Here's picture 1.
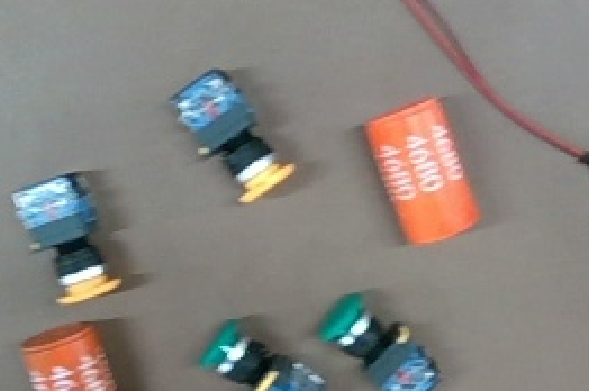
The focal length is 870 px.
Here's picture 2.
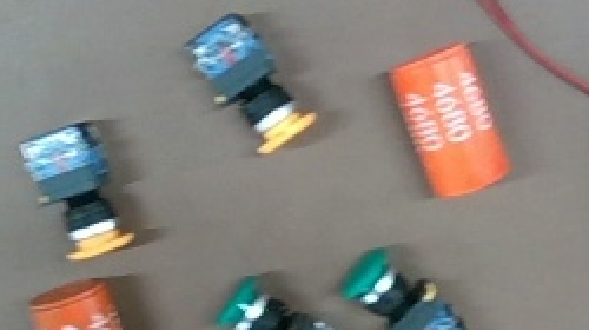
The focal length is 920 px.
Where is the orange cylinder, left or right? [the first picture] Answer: right
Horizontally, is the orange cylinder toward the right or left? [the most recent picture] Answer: right
